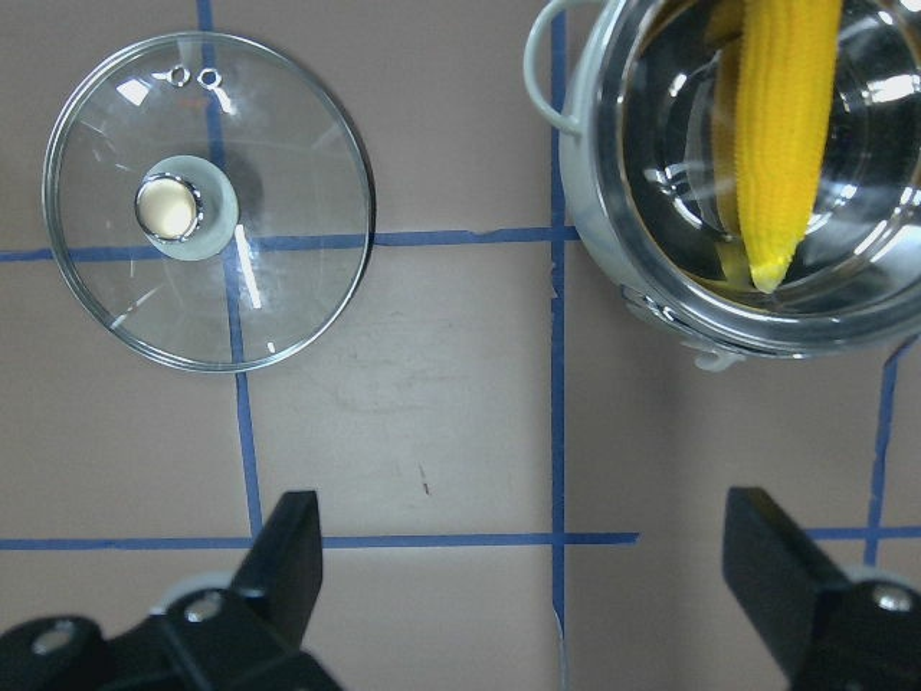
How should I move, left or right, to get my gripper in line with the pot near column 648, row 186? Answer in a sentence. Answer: For alignment with the pot near column 648, row 186, the direction of travel is right.
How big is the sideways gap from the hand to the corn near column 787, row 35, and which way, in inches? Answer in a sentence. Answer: To be in line with the corn near column 787, row 35, the fingertips should slide 5.8 inches right.
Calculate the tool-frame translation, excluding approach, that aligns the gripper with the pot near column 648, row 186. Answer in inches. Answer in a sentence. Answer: Aligning the claw with the pot near column 648, row 186 in the gripper's frame takes 3.6 inches right and 3.2 inches up.
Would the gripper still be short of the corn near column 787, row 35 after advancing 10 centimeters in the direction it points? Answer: Yes.
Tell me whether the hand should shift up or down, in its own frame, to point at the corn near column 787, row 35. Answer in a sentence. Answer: For pointing at the corn near column 787, row 35, the required vertical shift in the gripper frame is up.
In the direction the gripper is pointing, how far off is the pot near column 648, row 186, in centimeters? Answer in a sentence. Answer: The along-axis distance from the fingertips to the pot near column 648, row 186 works out to 28.5 centimeters.
